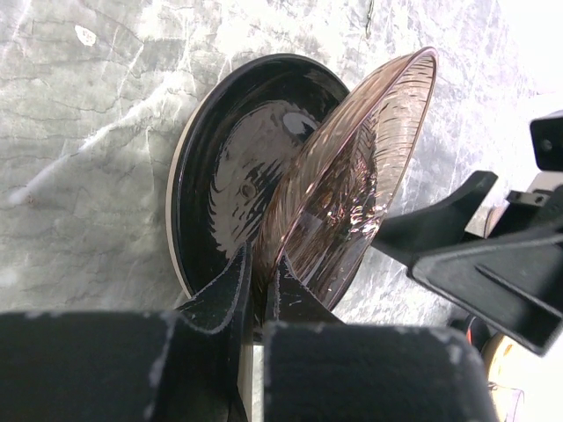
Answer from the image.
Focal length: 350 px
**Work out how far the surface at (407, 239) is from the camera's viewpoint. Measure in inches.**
10 in

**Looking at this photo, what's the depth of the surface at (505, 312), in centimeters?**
19 cm

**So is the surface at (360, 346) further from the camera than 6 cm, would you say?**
No

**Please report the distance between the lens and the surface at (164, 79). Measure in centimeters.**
15 cm

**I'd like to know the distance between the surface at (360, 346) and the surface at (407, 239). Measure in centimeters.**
25 cm

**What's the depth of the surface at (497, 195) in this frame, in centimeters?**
54 cm

